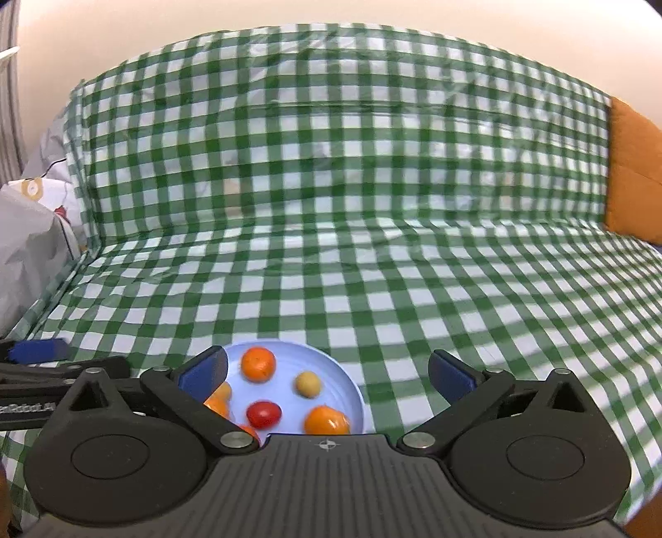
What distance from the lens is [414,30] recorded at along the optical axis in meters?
0.496

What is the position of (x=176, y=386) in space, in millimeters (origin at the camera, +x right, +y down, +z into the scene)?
(-43, 31, 77)

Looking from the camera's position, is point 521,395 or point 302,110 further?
point 302,110

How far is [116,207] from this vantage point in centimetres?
55.4

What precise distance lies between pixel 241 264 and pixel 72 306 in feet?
1.063

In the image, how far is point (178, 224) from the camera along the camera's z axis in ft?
1.957

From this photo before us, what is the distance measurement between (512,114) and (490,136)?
9.4cm

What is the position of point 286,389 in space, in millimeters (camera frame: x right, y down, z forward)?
(-44, 118, 310)

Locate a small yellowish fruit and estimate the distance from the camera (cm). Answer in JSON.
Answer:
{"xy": [308, 385], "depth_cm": 29.7}

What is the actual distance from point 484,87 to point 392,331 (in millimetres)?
579

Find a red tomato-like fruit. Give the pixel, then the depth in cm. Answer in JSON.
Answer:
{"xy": [264, 414], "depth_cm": 26.1}

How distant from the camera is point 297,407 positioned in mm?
293

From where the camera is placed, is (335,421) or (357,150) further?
(357,150)

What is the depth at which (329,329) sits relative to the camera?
0.389 m

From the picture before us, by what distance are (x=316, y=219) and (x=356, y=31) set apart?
1.377 feet

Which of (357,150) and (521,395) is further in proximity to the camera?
(357,150)

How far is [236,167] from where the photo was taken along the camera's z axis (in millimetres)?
569

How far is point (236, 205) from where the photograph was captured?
1.973 ft

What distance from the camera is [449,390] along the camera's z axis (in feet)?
0.344
